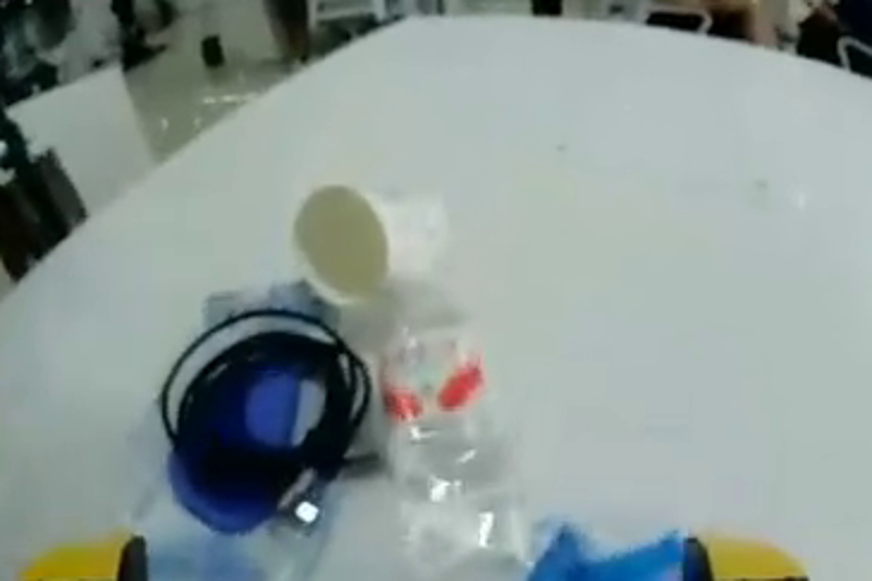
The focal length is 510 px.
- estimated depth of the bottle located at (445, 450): 7.8 inches
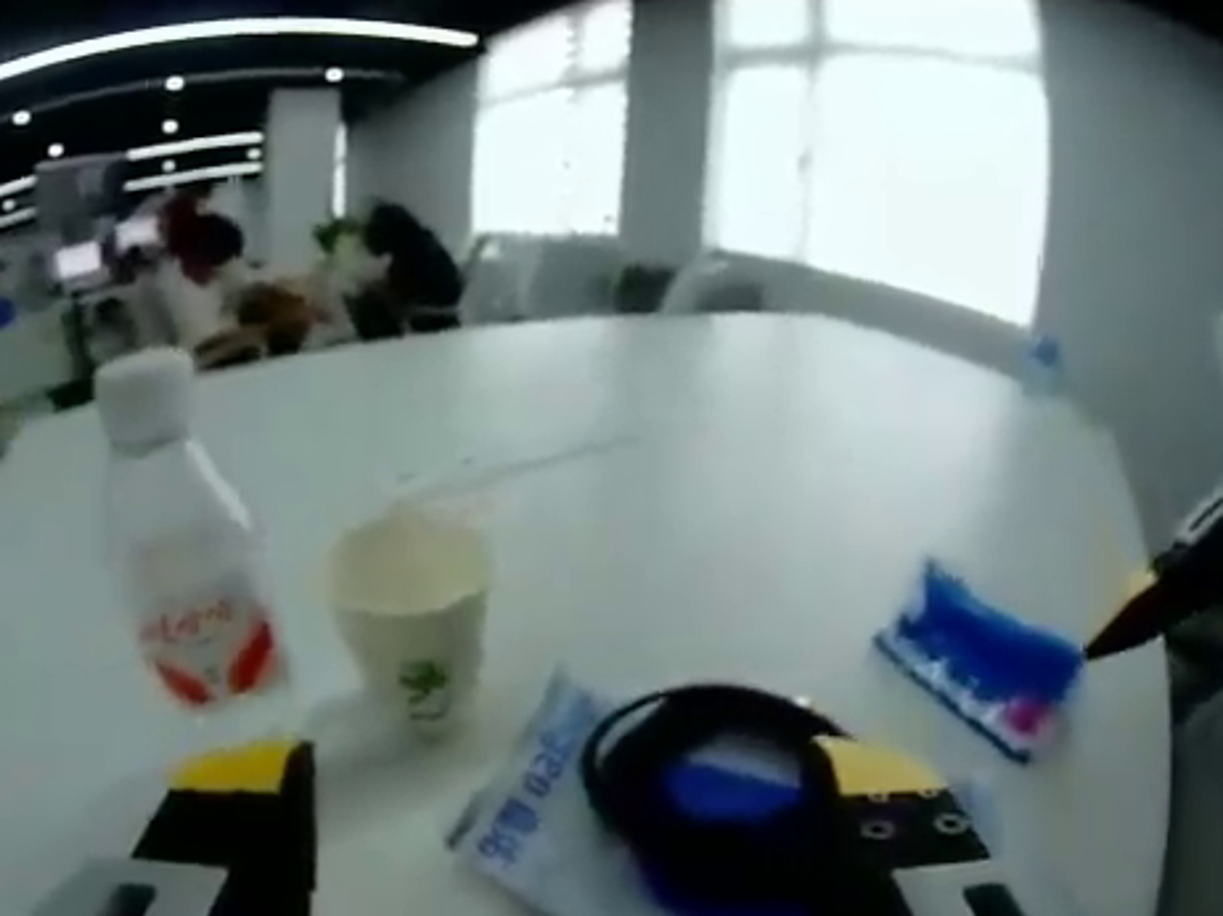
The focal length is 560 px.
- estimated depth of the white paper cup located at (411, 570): 8.8 inches
